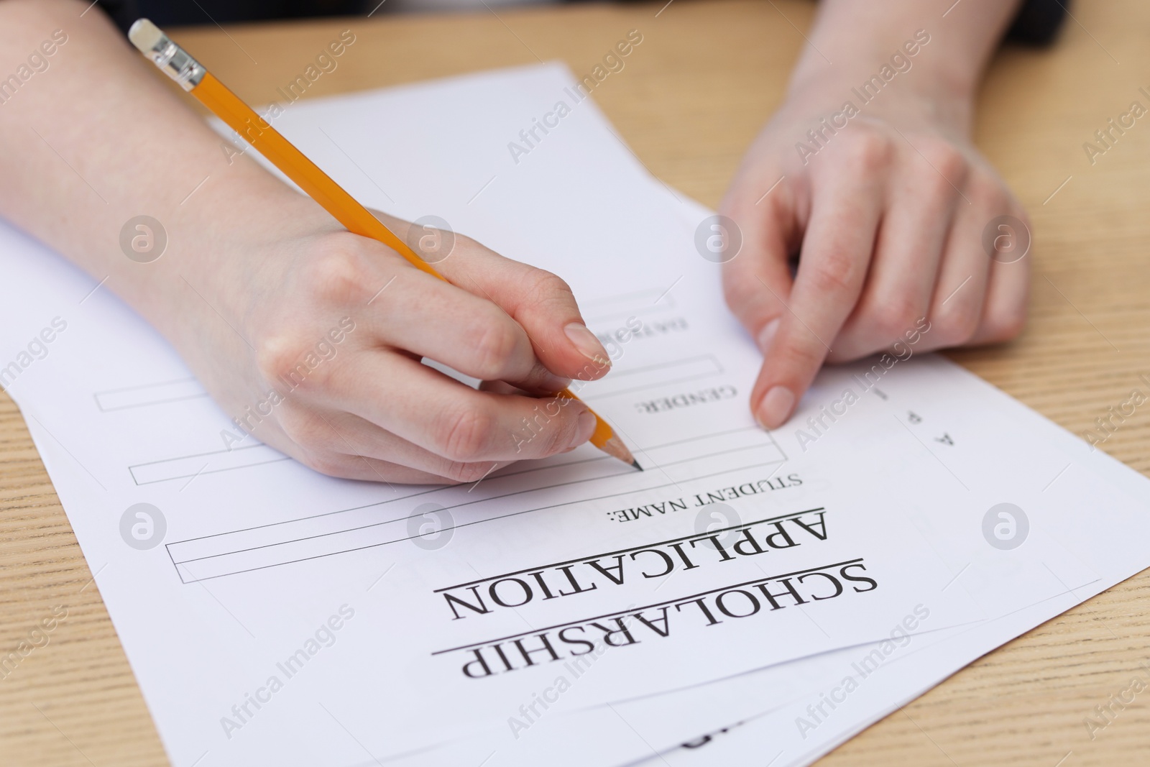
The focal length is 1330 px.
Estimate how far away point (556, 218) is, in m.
0.498
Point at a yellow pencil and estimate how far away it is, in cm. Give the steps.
Pixel: (304, 170)
Edges: (135, 25), (642, 467)
Size in the image = sqrt((642 - 135)^2 + (467 - 25)^2) = 673 px
Real size: about 17.5 cm
Distance from the camera = focal length * real size / size in the image = 1330 * 17.5 / 673 = 34.6 cm
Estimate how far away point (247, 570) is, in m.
0.361
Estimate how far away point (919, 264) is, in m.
0.435
